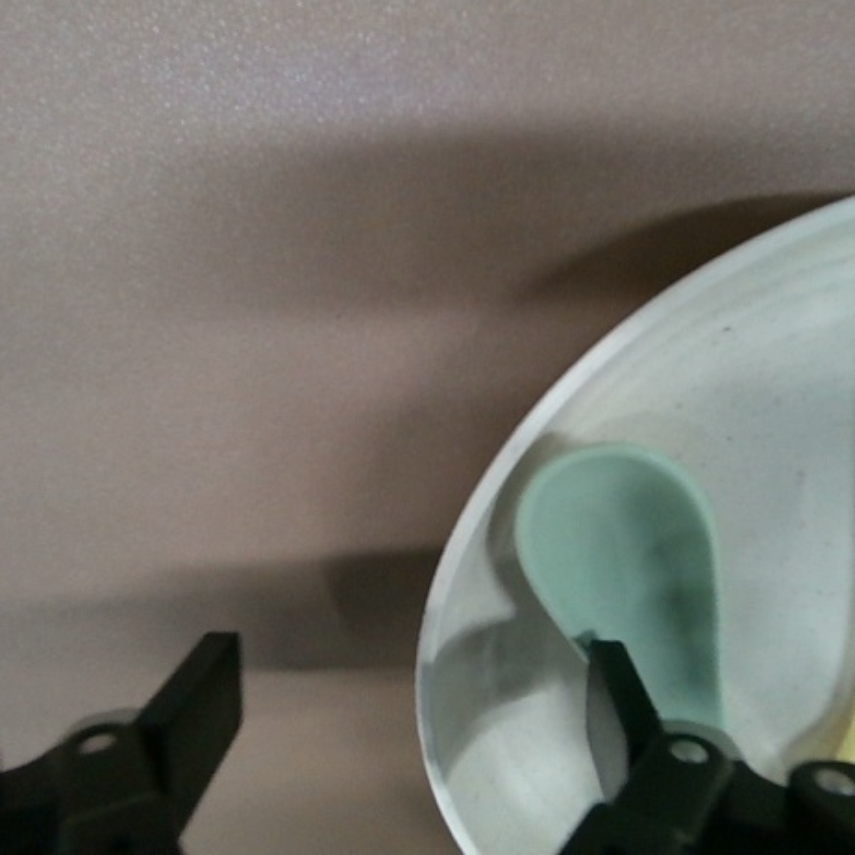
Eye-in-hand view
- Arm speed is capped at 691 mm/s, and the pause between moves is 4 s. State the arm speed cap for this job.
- 691 mm/s
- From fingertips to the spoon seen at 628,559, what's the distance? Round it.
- Approximately 0.06 meters.
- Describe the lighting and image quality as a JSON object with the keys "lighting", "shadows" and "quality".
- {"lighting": "dim and uneven", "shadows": "several soft, dark shadows", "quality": "slightly soft and grainy"}
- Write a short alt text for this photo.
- A pale green spoon-like utensil rests in a round white dish beside black gripper fingers.
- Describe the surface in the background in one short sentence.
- It is a plain, smooth, brownish-beige surface with a slight speckled sheen near the top.
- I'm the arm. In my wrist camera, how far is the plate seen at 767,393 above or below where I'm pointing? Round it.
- 0.07 meters up.
